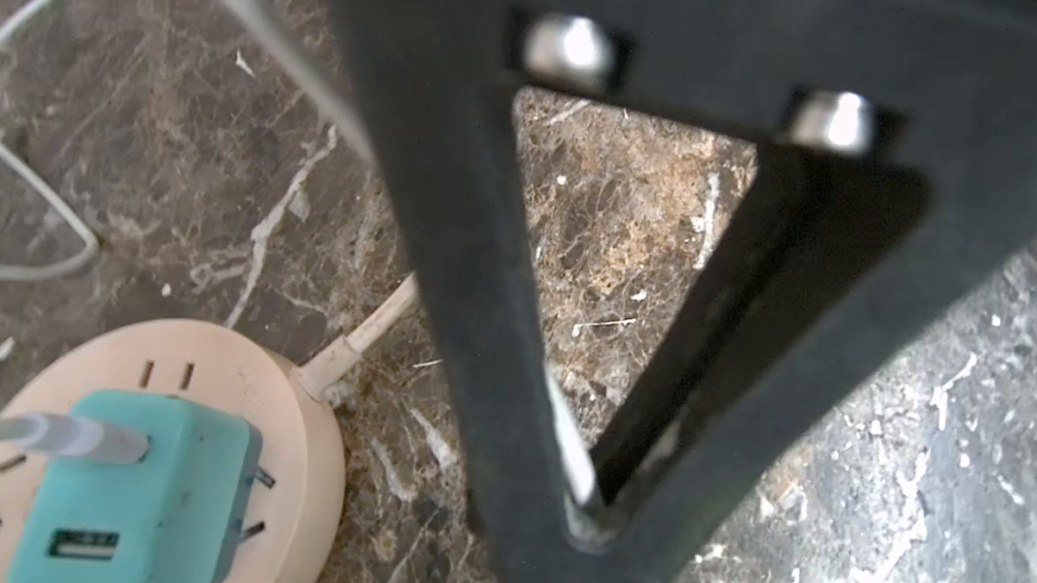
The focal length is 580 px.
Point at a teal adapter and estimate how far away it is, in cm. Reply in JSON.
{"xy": [130, 538], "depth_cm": 11.8}
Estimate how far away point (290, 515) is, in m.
0.166
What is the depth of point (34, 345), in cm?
21.2
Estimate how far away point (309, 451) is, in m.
0.174
